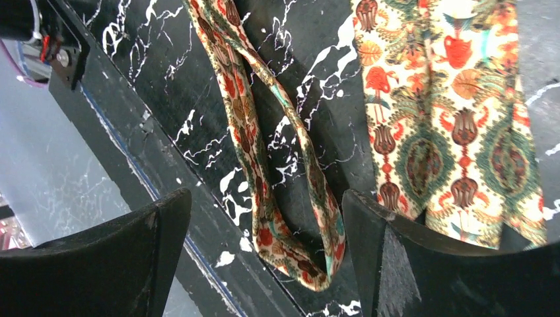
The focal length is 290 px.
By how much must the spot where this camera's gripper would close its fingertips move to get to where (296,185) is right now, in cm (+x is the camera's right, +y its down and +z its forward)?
(1.9, 0.0, 6.4)

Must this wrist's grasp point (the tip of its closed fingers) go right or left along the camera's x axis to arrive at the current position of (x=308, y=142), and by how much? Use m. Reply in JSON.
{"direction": "right", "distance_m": 0.026}

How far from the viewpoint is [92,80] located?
33.4 centimetres

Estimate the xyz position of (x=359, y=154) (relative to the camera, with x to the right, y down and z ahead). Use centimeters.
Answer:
(5.1, -0.5, 18.3)

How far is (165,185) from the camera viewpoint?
298 millimetres

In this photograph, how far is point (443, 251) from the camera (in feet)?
0.206

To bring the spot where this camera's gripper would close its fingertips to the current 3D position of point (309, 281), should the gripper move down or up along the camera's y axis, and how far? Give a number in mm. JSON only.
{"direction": "down", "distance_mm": 54}

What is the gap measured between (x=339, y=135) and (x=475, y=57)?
0.083 m

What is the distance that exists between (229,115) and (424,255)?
6.11 inches

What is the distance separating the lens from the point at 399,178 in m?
0.167

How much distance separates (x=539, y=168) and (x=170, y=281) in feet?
0.593

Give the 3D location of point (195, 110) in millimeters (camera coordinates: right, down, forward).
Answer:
(-75, -45, 251)

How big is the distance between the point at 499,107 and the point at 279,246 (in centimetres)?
15.1

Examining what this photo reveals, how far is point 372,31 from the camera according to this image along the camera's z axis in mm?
159

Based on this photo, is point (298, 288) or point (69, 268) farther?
point (298, 288)

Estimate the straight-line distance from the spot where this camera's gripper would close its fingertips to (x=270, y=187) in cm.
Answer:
6.7

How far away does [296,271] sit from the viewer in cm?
17.7

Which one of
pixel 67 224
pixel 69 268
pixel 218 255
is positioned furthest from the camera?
pixel 67 224

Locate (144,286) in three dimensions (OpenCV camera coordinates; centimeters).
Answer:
(-4.7, 4.3, 9.8)

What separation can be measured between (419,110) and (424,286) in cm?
11.3

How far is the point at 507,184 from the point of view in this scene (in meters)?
0.140

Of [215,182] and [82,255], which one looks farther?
[215,182]

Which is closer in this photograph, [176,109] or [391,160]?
[391,160]

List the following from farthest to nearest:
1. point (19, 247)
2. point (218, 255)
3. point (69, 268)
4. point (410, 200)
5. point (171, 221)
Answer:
point (19, 247), point (218, 255), point (410, 200), point (171, 221), point (69, 268)

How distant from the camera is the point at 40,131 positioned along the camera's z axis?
0.434 metres

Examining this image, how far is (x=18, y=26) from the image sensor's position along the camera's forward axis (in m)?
0.326

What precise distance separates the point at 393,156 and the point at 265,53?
0.113m
